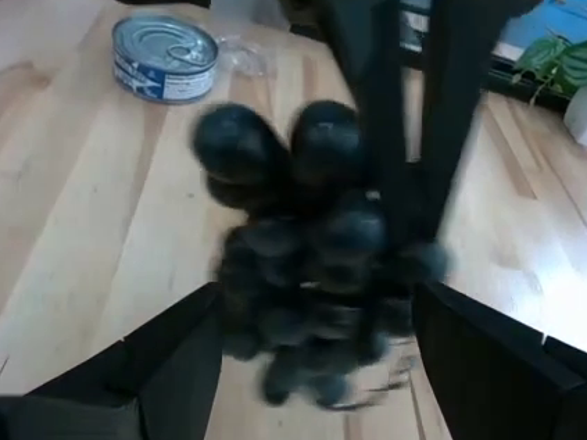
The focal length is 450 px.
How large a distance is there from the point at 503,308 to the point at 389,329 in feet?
0.813

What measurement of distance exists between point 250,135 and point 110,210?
213 mm

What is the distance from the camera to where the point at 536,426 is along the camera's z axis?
0.063 m

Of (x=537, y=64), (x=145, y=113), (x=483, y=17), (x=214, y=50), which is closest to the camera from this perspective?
(x=483, y=17)

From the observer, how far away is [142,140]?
12.93 inches

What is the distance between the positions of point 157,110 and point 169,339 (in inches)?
12.40

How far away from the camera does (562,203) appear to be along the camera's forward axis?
0.446 m

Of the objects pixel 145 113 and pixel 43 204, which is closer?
pixel 43 204

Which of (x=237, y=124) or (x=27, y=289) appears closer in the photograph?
(x=237, y=124)

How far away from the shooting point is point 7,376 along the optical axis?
199 millimetres

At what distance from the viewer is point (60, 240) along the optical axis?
254 millimetres

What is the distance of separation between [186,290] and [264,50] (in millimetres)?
311

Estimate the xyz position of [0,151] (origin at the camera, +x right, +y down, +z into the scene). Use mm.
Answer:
(-187, -43, 283)

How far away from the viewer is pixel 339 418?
9.17 inches

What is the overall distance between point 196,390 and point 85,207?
0.226 m

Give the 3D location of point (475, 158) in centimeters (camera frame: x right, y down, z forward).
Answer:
(18.1, -6.1, 45.3)

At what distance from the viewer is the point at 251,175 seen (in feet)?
0.316

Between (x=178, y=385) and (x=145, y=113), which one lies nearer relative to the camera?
(x=178, y=385)

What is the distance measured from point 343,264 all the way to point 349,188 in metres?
0.017

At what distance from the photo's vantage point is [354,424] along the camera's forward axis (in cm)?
23.4

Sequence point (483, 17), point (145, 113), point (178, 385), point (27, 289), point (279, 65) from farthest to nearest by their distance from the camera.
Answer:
point (279, 65) → point (145, 113) → point (27, 289) → point (483, 17) → point (178, 385)

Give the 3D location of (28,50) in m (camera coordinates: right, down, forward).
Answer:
(-0.214, -0.136, 0.360)

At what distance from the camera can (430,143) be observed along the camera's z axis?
0.097m
